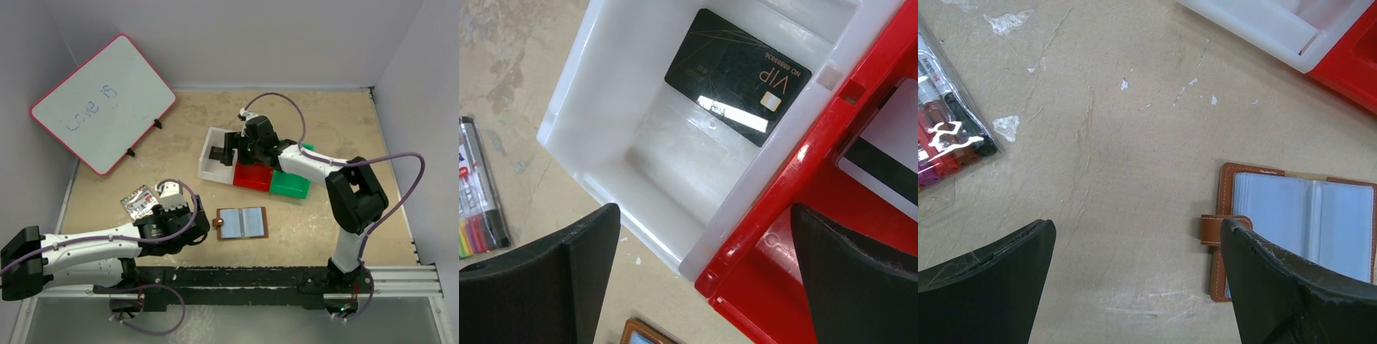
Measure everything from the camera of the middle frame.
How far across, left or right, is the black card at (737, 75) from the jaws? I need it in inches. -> right: 0.8 inches
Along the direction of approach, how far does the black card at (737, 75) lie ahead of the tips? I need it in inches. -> 3.7 inches
